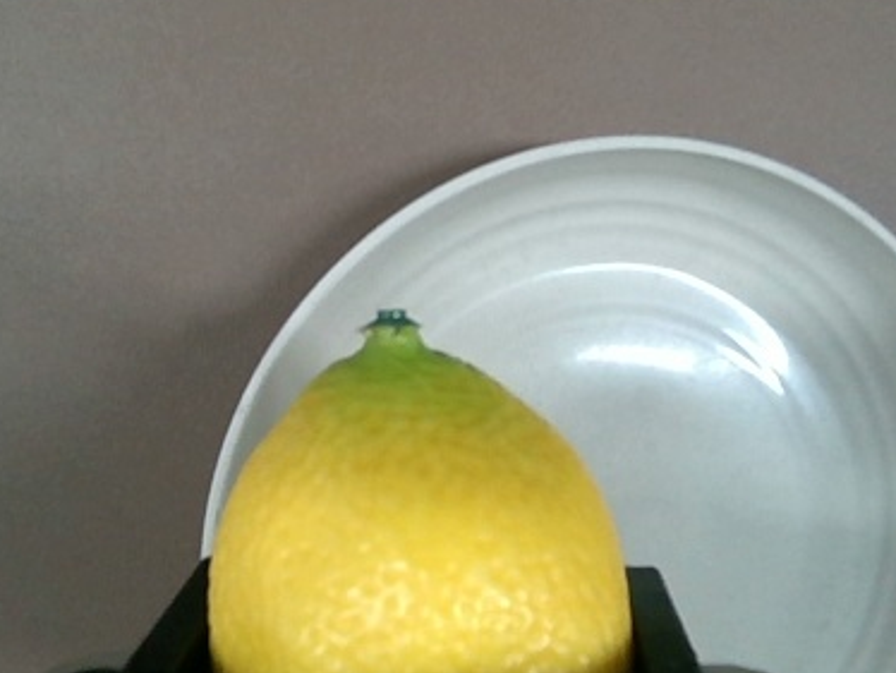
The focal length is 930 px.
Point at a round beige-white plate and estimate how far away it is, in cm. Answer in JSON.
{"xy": [772, 391], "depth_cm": 23.5}
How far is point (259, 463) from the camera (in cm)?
12.8
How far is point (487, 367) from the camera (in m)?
0.222
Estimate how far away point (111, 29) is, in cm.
21.1
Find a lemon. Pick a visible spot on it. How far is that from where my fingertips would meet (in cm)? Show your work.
Where the fingertips would meet: at (430, 631), depth ≈ 16.4 cm
Lemon: at (420, 607), depth ≈ 10.9 cm
Forward = object depth − fingertip depth = 10.9 − 16.4 = -5.5 cm
Right of the fingertips ≈ 0.2 cm
Down from the fingertips ≈ -2.4 cm
Straight-line distance = √(forward² + right² + down²) = √((-5.5)² + 0.2² + (-2.4)²) = 6.0 cm
